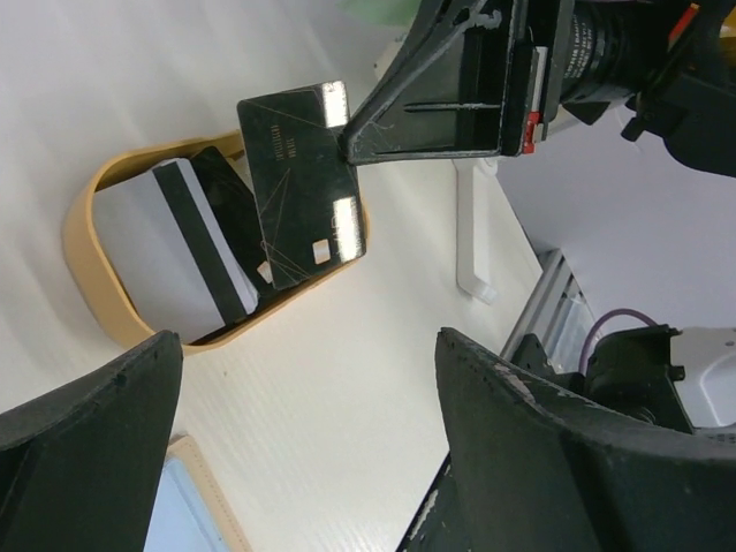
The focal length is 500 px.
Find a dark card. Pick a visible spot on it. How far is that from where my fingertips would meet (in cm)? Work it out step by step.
Where the fingertips would meet: pixel (306, 339), depth ≈ 14.9 cm
Dark card: pixel (293, 120), depth ≈ 21.2 cm
Ahead = object depth - fingertip depth = 21.2 - 14.9 = 6.3 cm
Right of the fingertips ≈ -0.7 cm
Down from the fingertips ≈ -8.5 cm
Distance = √(ahead² + right² + down²) = √(6.3² + (-0.7)² + (-8.5)²) = 10.6 cm
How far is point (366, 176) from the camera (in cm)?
43.1
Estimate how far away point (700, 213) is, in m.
0.599
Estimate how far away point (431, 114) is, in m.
0.239
